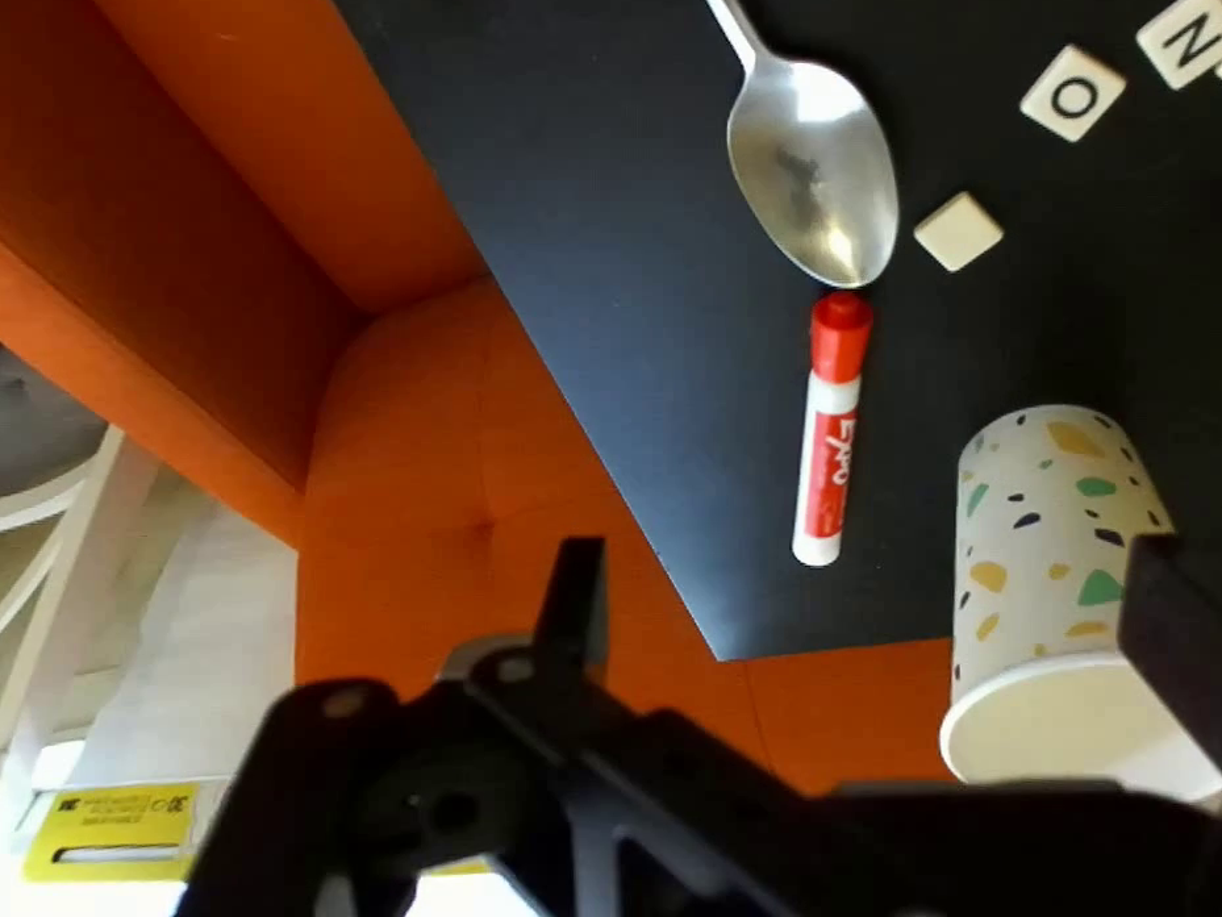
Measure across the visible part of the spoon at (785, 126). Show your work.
Actual size ≈ 4.0 cm
Edge pixels: (727, 139), (872, 109)
Size in pixels = √((872 - 727)² + (139 - 109)²) = 148 px
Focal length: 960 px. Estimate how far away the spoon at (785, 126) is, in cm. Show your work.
Depth = focal length · actual size / size in pixels = 960 · 4.0 / 148 = 25.9 cm
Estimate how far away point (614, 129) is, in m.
0.274
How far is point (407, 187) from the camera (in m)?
0.800
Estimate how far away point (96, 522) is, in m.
0.933
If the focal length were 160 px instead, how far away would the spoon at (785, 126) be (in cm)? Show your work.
Depth = focal length · actual size / size in pixels = 160 · 4.0 / 148 = 4.3 cm
